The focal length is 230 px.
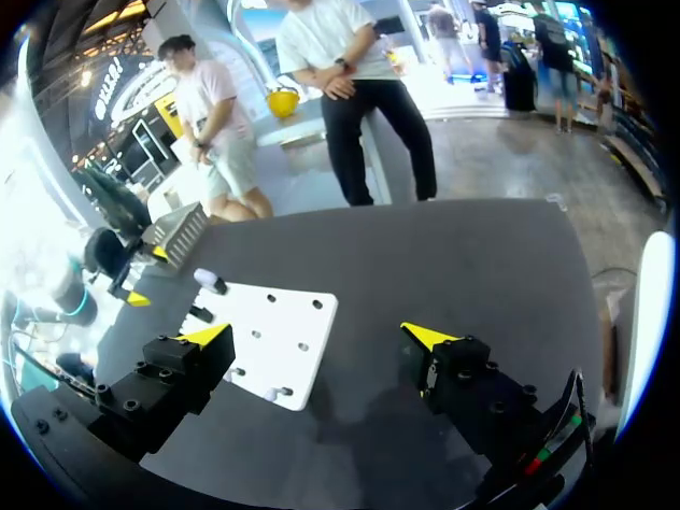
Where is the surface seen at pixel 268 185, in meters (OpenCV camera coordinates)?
(-0.742, -0.726, 2.225)

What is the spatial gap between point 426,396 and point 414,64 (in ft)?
12.110

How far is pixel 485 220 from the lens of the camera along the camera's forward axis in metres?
0.289

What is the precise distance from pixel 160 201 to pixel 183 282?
1.510m

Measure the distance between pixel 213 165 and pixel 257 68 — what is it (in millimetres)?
2375

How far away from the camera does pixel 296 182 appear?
2063 mm

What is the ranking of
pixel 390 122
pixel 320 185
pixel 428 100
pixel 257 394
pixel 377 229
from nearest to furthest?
pixel 257 394
pixel 377 229
pixel 390 122
pixel 320 185
pixel 428 100

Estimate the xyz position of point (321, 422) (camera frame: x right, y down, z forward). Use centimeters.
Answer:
(-1.7, 18.4, 20.0)

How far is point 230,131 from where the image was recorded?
94.5 centimetres

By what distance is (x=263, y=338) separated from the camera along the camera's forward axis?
291 mm

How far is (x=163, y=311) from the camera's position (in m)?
0.415

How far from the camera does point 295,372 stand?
244mm

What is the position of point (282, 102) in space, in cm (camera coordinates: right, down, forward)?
(-32.5, -89.3, 108.8)

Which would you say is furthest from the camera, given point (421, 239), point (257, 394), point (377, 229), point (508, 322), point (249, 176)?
point (249, 176)

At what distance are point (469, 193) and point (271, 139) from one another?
119.8cm

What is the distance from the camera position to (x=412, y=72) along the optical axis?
7.698 ft

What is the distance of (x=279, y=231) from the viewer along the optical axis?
1.460 feet

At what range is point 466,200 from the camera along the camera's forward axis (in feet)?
1.065

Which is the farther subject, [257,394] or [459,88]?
[459,88]

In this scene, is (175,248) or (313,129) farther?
(313,129)

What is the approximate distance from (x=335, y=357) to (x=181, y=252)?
50.8 cm

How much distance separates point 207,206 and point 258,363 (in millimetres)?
1335

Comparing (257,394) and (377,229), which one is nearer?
(257,394)
